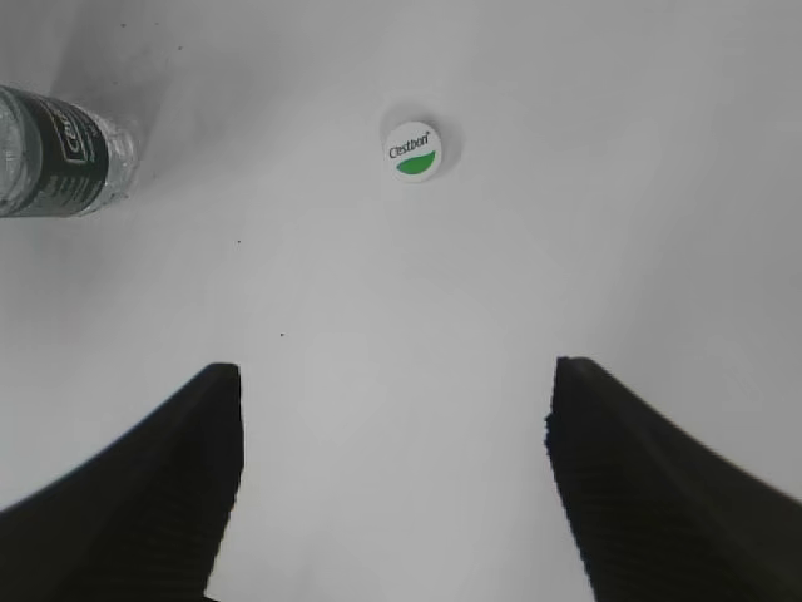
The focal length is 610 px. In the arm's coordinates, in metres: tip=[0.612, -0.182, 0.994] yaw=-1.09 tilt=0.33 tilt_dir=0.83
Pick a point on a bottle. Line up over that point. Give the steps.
Bottle: at (68, 162)
Going straight down, the gripper lands at: (437, 279)
Offset right in the image ≈ -0.161 m
Offset up in the image ≈ 0.058 m
Image right, in the arm's axes = (cos(yaw), sin(yaw)) = (cos(-1.09), sin(-1.09)) = (0.462, -0.887)
Image up, in the arm's axes = (-sin(yaw), cos(yaw)) = (0.887, 0.462)
Move = offset right * image right + offset up * image up = -0.161 * (0.462, -0.887) + 0.058 * (0.887, 0.462) = (-0.023, 0.170) m
New position = tip + move = (0.612, -0.182) + (-0.023, 0.170) = (0.589, -0.012) m
Length of the move = sqrt((-0.023)^2 + 0.170^2) = 0.172 m
Already lined up (within 0.02 m)? 0.172 >= 0.02, so no
